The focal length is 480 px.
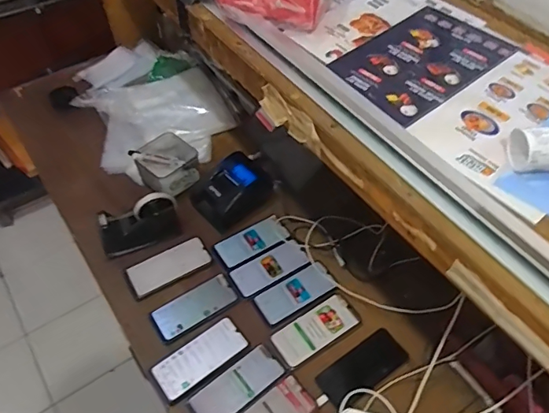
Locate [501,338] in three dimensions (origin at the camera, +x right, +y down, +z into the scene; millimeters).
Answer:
(391, 227, 801)

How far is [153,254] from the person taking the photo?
98.0 cm

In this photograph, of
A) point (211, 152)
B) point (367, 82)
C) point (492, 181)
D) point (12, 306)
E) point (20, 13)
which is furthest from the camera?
point (12, 306)

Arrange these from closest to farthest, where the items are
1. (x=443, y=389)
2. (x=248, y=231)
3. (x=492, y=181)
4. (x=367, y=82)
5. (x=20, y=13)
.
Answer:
1. (x=492, y=181)
2. (x=367, y=82)
3. (x=443, y=389)
4. (x=248, y=231)
5. (x=20, y=13)

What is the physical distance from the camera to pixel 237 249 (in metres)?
0.99

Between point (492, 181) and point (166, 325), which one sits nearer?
point (492, 181)

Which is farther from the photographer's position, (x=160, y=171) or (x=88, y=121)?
(x=88, y=121)

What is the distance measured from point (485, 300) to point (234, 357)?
0.48m

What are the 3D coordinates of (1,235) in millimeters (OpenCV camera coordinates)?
(-1051, 111, 1894)

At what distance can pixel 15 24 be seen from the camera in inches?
59.98

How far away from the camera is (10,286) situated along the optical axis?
5.842 ft

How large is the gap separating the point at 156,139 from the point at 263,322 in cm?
51.4

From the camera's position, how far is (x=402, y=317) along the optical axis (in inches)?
34.44

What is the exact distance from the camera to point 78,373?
1609 mm

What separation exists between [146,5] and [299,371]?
1056 mm

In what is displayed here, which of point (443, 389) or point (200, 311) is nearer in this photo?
point (443, 389)

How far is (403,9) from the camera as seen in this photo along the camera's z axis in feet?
2.75

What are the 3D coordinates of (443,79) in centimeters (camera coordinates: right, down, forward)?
(25.8, -19.4, 71.7)

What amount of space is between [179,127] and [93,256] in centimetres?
39.7

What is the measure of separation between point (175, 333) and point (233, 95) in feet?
2.18

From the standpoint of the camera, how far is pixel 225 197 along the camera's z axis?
3.342 ft

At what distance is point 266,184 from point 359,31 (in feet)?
1.34

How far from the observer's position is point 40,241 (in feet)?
6.23
